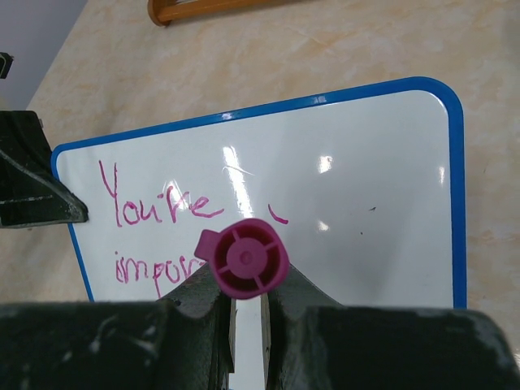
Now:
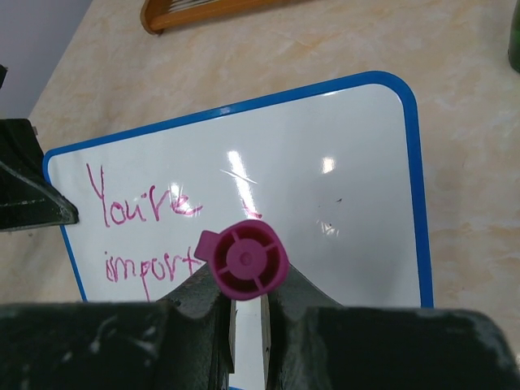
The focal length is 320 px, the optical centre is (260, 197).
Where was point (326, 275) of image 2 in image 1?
[353, 284]
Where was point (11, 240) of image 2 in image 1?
[10, 235]
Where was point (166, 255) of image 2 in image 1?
[182, 258]
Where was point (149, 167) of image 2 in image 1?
[167, 167]
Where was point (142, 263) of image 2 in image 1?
[155, 265]
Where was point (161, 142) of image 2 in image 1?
[181, 141]
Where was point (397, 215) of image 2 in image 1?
[434, 226]
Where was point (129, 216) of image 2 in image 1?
[143, 216]
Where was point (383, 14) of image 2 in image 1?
[402, 13]
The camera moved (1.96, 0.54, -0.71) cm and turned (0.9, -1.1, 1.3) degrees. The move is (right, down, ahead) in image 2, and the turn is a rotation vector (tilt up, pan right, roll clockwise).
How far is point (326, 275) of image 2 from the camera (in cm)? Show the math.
In image 1: (353, 284)
Lens distortion: small
With the camera's turn undone = (353, 284) rotated by (-0.9, 1.1, -1.3) degrees = (362, 288)
Parallax in x = 362 - 326 = 36 px
Pixels from centre = 362 - 260 = 102 px
Depth = (focal length * move right - pixels from centre * move ahead) / parallax = (320 * 1.96 - 102 * (-0.71)) / 36 = (627.2 - (-72.42)) / 36 = 699.62 / 36 = 19.4 cm
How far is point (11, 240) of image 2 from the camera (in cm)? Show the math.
In image 1: (10, 235)
Lens distortion: small
With the camera's turn undone = (10, 235) rotated by (-0.9, 1.1, -1.3) degrees = (20, 245)
Parallax in x = 20 - 11 = 9 px, too small to triangulate
Depth ~ 50.2 cm
